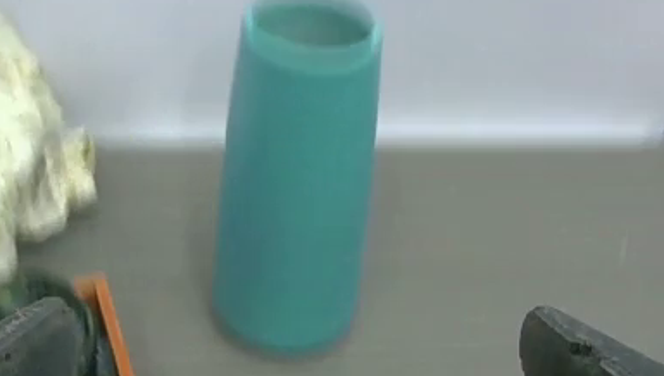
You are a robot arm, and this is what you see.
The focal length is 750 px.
Of the two, point (x=338, y=114) and point (x=28, y=92), the farther is point (x=28, y=92).
Of the two, point (x=152, y=9) and point (x=292, y=28), the farther is point (x=152, y=9).
Of the two, point (x=288, y=202) and point (x=611, y=304), the farther is point (x=611, y=304).
As the crow flies, point (x=338, y=114) to point (x=644, y=197) is 393 millimetres.
